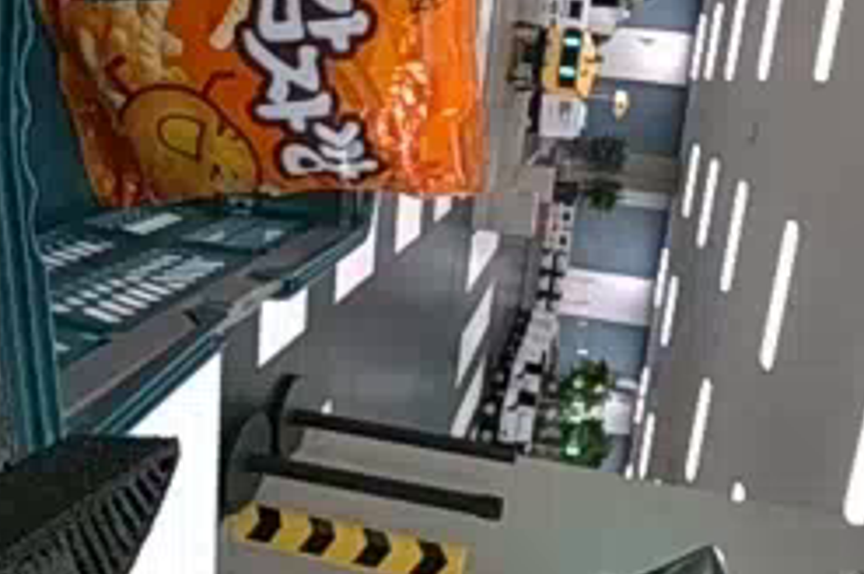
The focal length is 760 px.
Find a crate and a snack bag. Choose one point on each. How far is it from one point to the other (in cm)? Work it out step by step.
Crate: pixel (33, 309), depth ≈ 19.2 cm
Snack bag: pixel (285, 82), depth ≈ 38.1 cm
Offset in the image plane ≈ 9.4 cm
Depth offset = 38.1 − 19.2 = 18.9 cm
Total distance = √(offset in the image plane² + depth offset²) = √(9.4² + 18.9²) = 21.1 cm
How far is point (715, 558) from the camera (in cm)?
184.5
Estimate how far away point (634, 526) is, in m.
2.741
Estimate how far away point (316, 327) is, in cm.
311.3
